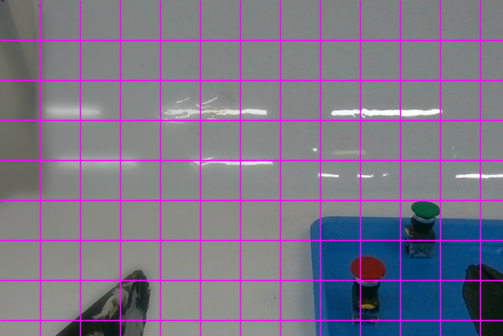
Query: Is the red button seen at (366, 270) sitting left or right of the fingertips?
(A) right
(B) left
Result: (A)
